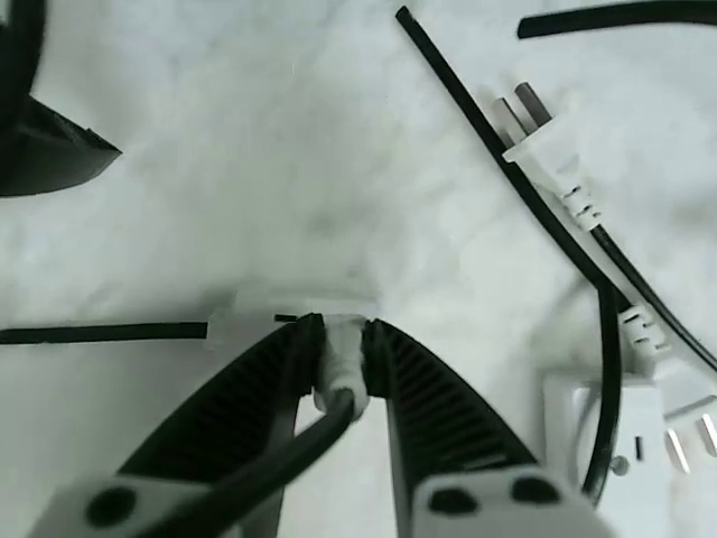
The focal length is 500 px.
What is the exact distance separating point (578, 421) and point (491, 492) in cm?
8.7

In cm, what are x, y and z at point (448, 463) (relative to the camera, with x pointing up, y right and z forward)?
(-3.3, 1.3, 8.5)

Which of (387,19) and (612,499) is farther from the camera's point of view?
(387,19)

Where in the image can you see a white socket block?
(299, 308)

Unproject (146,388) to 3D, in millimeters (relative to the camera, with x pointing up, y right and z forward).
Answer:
(-39, -73, 166)

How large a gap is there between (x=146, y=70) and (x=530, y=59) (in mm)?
136

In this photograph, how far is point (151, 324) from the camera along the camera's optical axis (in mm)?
168

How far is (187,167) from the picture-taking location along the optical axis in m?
0.175

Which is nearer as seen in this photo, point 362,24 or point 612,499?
point 612,499

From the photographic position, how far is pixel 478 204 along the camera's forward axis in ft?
0.575

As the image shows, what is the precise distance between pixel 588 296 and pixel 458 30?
4.11 inches

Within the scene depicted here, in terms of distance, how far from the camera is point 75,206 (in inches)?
6.81

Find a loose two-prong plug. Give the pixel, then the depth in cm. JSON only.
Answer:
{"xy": [537, 132], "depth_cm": 16.3}

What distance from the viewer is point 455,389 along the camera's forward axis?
4.24 inches

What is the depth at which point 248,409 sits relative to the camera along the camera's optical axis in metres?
0.100

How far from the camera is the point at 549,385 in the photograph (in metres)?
0.166

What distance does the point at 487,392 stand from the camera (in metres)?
0.168

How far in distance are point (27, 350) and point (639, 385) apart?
0.639 ft
